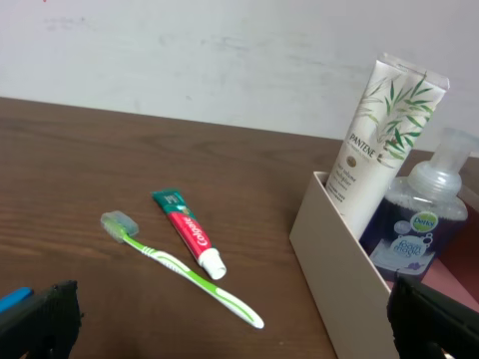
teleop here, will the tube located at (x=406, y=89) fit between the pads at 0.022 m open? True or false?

false

